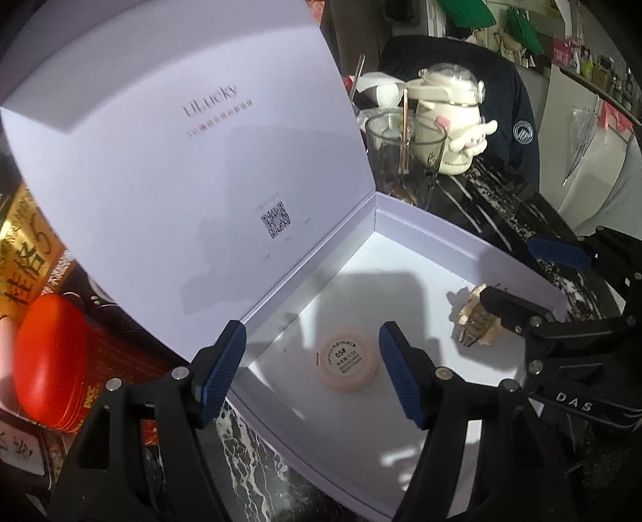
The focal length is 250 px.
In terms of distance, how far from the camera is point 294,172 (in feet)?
0.573

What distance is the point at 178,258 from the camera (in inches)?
4.84

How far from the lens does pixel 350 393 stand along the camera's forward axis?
6.72 inches

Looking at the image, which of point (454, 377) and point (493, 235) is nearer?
point (454, 377)

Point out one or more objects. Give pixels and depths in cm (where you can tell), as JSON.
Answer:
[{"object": "red case", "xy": [48, 353]}, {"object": "open lilac gift box", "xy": [441, 227], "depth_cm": 19.6}, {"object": "round pink jar", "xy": [347, 363], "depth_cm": 16.5}]

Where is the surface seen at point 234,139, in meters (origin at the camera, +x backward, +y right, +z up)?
(-0.133, -0.049, 0.073)

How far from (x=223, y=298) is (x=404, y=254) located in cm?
17.5

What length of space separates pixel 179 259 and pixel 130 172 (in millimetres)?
57

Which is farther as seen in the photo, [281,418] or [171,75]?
[281,418]

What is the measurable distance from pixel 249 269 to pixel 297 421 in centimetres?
12.3

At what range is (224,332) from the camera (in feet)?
0.330

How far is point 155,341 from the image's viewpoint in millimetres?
175

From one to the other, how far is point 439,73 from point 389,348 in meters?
0.305

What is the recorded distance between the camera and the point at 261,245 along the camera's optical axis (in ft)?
0.552

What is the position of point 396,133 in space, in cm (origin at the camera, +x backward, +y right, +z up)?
(-24.7, 9.4, 14.4)

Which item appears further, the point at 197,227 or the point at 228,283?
the point at 228,283

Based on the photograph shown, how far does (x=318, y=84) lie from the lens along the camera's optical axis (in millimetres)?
163

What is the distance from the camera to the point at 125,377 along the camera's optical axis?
12.6cm
